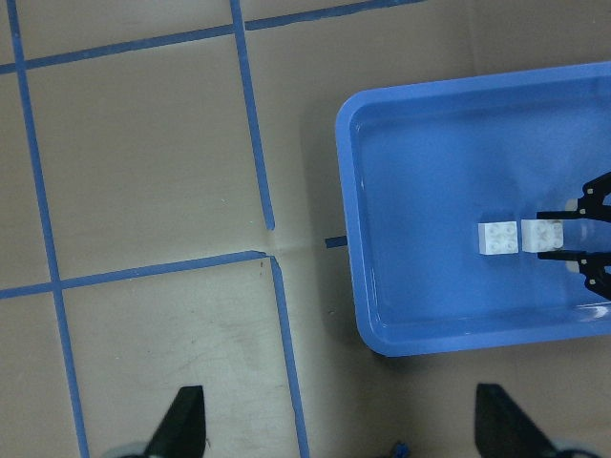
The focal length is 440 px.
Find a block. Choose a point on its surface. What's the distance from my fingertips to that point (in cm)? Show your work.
Where the fingertips would meet: at (342, 389), depth ≈ 16.0 cm
Block: at (497, 236), depth ≈ 44.3 cm
Ahead = object depth - fingertip depth = 44.3 - 16.0 = 28.3 cm
Right of the fingertips ≈ 17.7 cm
Down from the fingertips ≈ -5.1 cm
Total distance = √(ahead² + right² + down²) = √(28.3² + 17.7² + (-5.1)²) = 33.8 cm
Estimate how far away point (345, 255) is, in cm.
46.9
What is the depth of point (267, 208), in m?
0.470
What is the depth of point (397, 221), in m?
0.465
